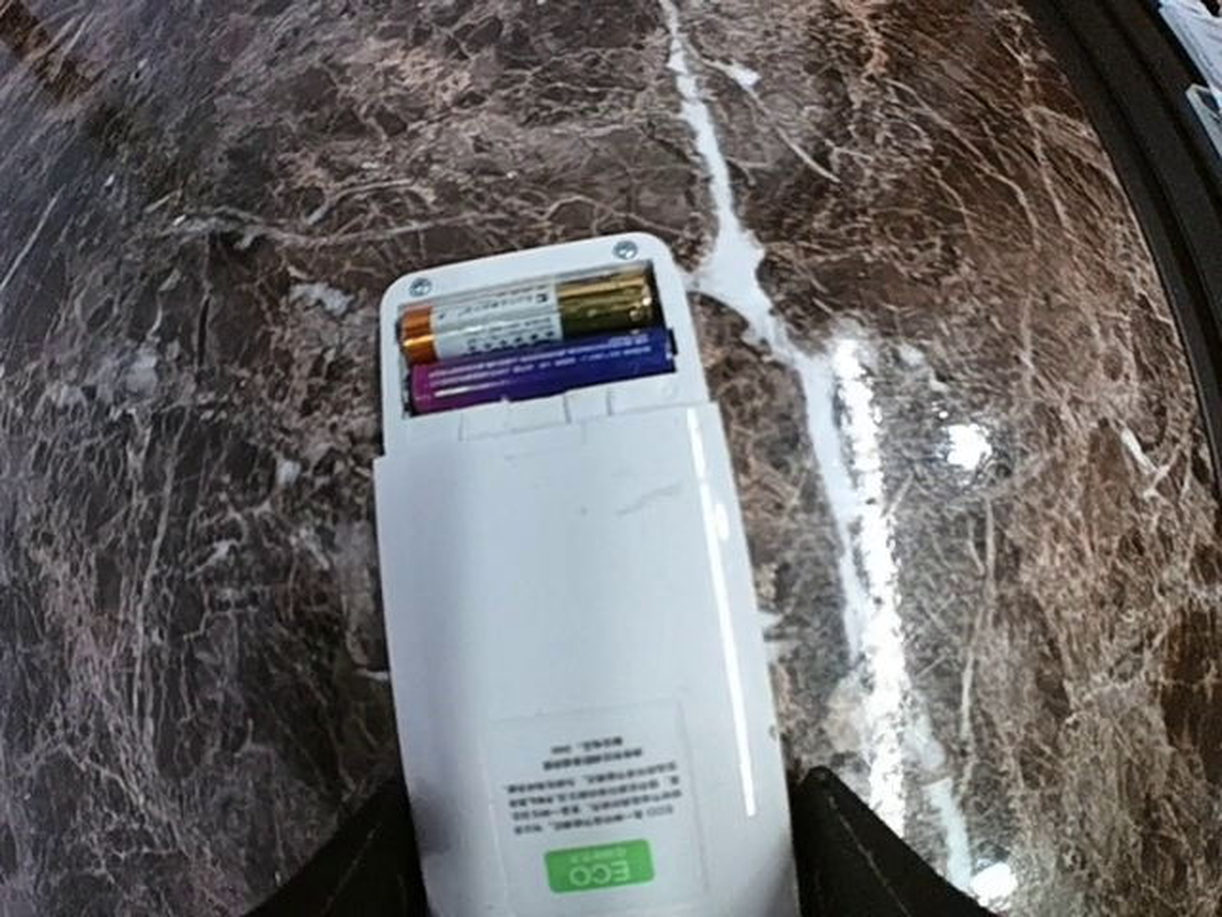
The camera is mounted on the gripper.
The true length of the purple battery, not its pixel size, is 0.04 m.
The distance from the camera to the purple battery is 0.10 m.
